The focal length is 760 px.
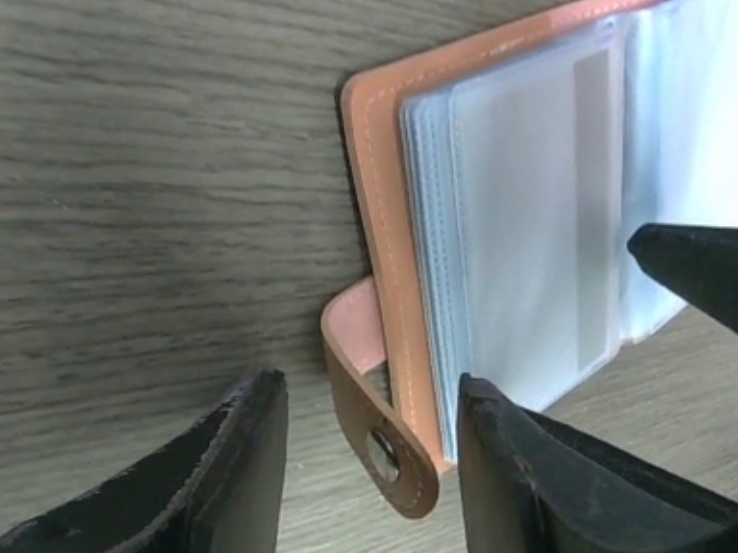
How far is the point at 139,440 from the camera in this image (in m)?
0.137

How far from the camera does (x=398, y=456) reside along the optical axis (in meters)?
0.132

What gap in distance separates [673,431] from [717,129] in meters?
0.122

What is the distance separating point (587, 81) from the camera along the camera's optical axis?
173 mm

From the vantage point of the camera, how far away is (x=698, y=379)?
0.282 m

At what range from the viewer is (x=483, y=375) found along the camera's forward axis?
0.180 meters

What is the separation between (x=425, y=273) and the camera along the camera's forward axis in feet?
0.528

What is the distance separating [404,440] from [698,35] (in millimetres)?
140

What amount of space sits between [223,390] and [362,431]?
0.028 meters

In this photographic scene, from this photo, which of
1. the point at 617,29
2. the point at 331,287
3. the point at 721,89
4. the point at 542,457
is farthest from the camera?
the point at 721,89

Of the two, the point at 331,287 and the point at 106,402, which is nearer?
the point at 106,402

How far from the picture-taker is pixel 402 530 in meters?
0.195

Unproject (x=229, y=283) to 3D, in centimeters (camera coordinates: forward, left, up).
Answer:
(14.0, 2.6, -0.1)

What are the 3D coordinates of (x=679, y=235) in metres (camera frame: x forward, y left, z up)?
(0.184, -0.076, 0.010)

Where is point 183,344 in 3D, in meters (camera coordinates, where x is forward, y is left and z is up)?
(0.137, 0.034, -0.012)

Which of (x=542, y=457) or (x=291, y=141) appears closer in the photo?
(x=542, y=457)

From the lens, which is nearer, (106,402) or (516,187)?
(106,402)

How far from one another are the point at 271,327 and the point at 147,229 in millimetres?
34

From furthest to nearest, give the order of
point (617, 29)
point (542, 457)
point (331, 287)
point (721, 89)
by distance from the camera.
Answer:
point (721, 89), point (617, 29), point (331, 287), point (542, 457)

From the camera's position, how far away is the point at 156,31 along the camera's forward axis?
0.118 metres

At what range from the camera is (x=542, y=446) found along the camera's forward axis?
10.1 cm

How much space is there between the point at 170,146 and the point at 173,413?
49 millimetres
